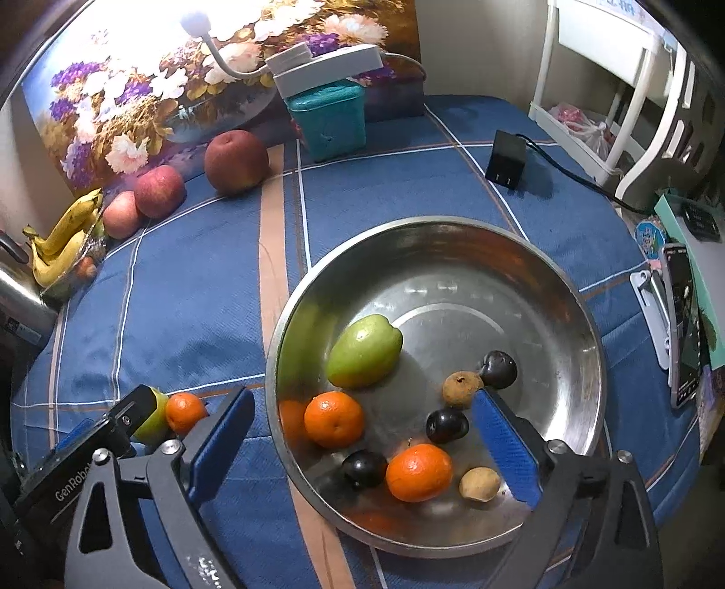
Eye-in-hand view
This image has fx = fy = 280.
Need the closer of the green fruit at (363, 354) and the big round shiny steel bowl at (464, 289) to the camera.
green fruit
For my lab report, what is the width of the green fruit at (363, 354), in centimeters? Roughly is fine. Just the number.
5
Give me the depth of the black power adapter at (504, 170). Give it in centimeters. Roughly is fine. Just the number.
23
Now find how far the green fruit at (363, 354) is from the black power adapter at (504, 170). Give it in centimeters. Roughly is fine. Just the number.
24
